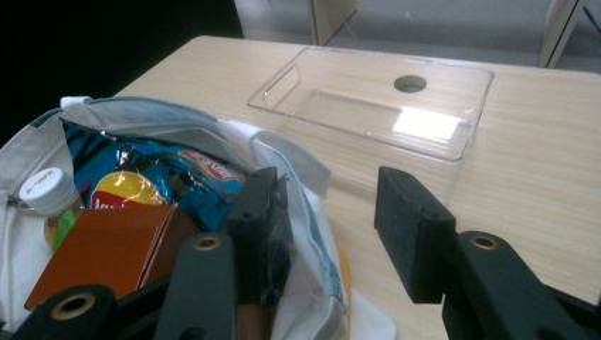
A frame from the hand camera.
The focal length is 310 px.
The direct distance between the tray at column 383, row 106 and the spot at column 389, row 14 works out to 194.3 centimeters.
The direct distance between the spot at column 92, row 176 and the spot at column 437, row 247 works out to 20.4 centimeters.
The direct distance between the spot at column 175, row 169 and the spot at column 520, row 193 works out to 34.2 centimeters.
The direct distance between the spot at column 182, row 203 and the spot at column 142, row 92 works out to 53.8 centimeters.
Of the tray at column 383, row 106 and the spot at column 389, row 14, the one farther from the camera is the spot at column 389, row 14.
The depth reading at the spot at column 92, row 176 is 19.3 centimeters.
